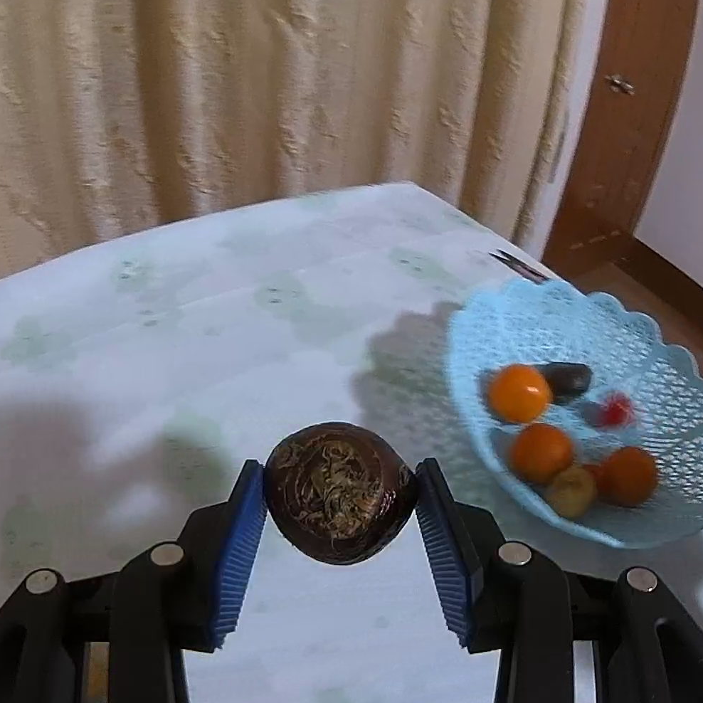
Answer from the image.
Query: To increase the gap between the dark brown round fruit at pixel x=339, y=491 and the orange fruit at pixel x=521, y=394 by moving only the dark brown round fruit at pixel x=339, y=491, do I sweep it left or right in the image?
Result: left
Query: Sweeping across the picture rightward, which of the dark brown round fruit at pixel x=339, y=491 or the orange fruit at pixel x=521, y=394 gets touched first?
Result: the dark brown round fruit
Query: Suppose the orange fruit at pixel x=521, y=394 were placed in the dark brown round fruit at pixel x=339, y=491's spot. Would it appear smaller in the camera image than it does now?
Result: no
